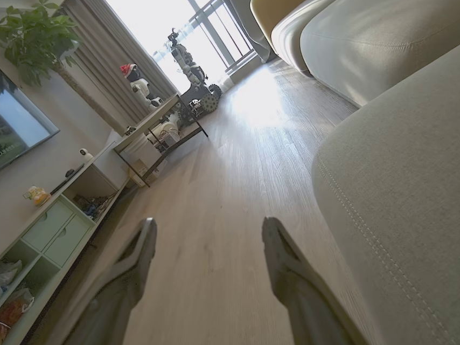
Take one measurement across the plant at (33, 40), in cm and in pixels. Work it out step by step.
True size: about 74.5 cm
Opposite edges: (5, 57), (70, 18)
Apparent size = sqrt((70 - 5)^2 + (57 - 18)^2) = 76 px
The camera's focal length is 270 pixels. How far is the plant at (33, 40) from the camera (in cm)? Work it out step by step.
Distance from the camera = focal length * true size / apparent size = 270 * 74.5 / 76 = 264.7 cm
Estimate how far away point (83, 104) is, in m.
3.059
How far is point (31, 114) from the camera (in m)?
2.388
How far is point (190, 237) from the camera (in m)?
1.229
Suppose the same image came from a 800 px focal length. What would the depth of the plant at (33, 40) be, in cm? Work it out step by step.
Distance from the camera = focal length * true size / apparent size = 800 * 74.5 / 76 = 784.2 cm
